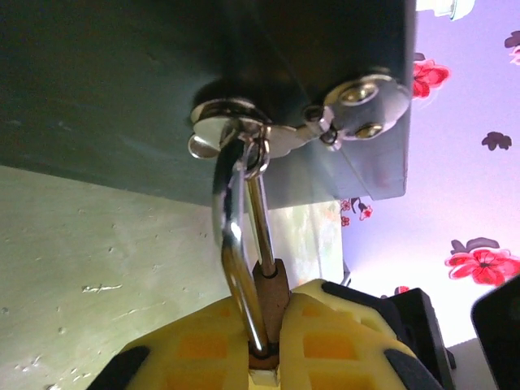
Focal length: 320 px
> Pulling a blind down over this picture from the top, which disappears first: the padlock at 272,286 or the metal hasp at 244,122?
the metal hasp
> With y measured downward from the top of the image, whose center has the lower y number, the metal hasp at 244,122 or the padlock at 272,286?
the metal hasp
